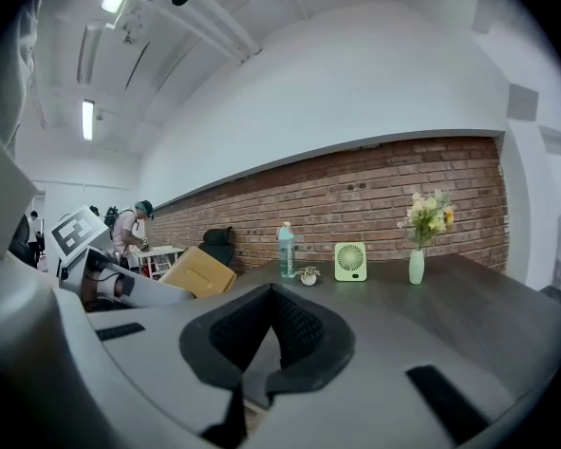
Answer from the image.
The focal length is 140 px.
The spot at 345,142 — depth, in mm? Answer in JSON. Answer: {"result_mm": 669}
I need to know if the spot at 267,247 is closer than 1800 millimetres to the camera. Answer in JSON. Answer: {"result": true}
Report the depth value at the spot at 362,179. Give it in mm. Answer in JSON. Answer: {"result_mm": 753}
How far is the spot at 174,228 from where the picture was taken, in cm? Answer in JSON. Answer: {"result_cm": 183.1}
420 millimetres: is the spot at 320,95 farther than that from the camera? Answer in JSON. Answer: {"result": true}
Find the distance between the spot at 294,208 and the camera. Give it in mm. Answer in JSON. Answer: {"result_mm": 959}
